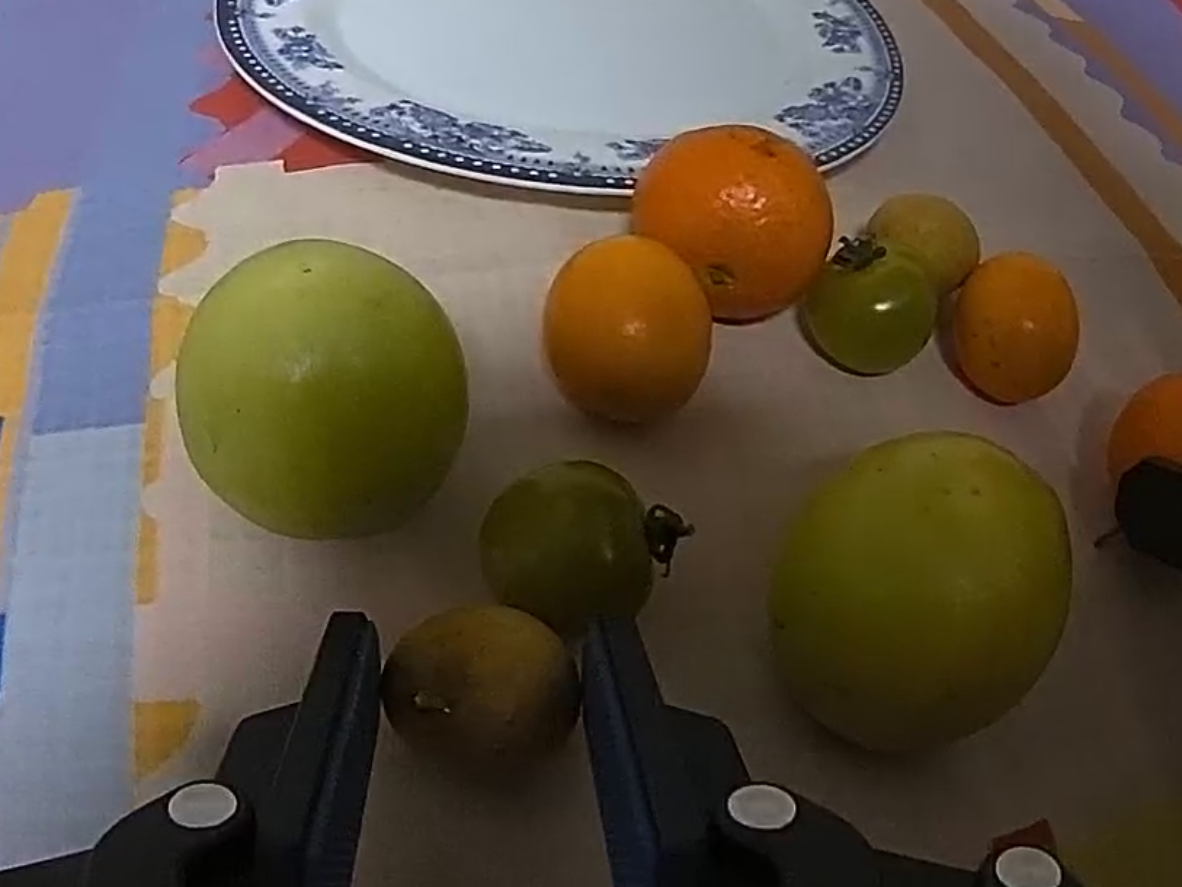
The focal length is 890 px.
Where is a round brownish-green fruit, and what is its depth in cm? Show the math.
Location: (316, 367)
Endpoints: (322, 239), (322, 538)
Size in pixels = 538 - 239 = 299 px
True size: about 4.8 cm
Distance from the camera = focal length * true size / size in pixels = 890 * 4.8 / 299 = 14.3 cm
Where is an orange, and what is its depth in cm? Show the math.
Location: (736, 202)
Endpoints: (671, 140), (809, 286)
Size in pixels = sqrt((809 - 671)^2 + (286 - 140)^2) = 201 px
True size: about 4.1 cm
Distance from the camera = focal length * true size / size in pixels = 890 * 4.1 / 201 = 18.2 cm
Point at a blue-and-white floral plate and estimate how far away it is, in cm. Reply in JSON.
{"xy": [493, 26], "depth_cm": 26.2}
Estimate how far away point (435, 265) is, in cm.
19.8
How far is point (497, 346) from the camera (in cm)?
18.4
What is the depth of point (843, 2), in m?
0.275
